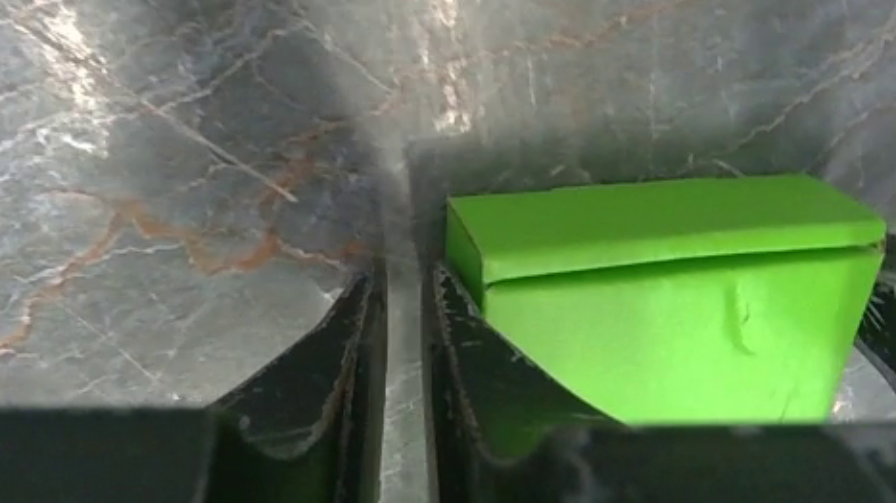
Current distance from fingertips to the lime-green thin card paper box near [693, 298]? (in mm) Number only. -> 55
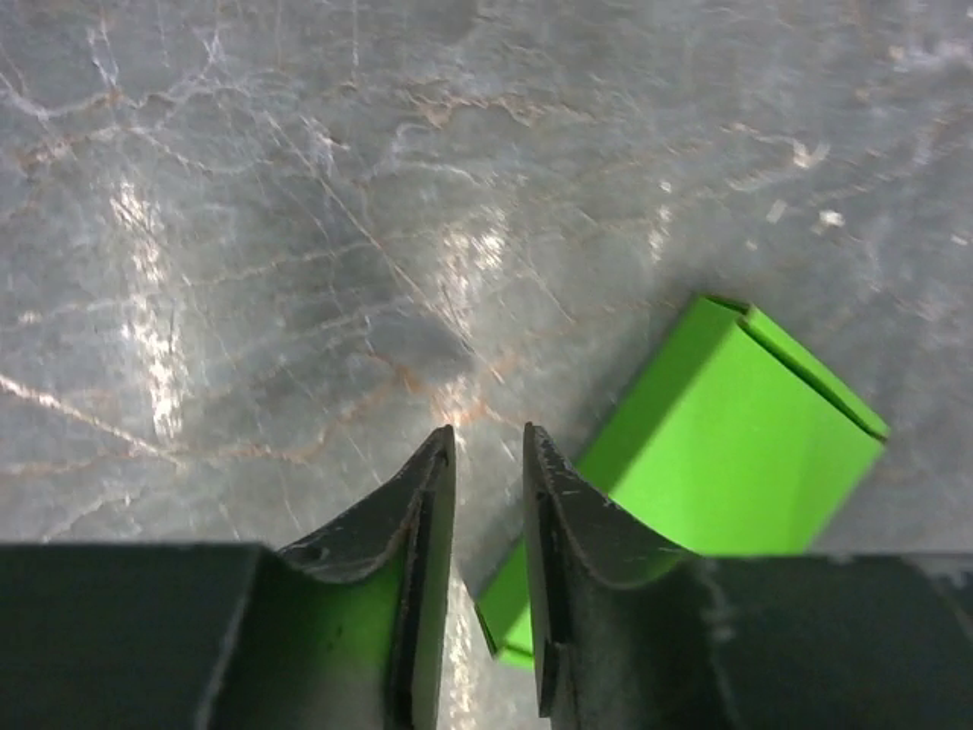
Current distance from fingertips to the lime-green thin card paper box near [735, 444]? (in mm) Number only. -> 81
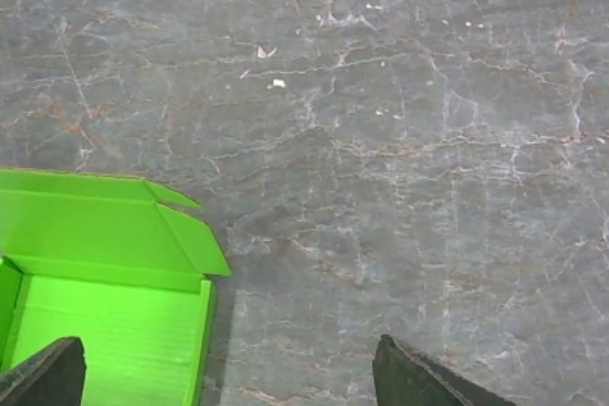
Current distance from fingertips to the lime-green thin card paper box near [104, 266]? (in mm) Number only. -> 192
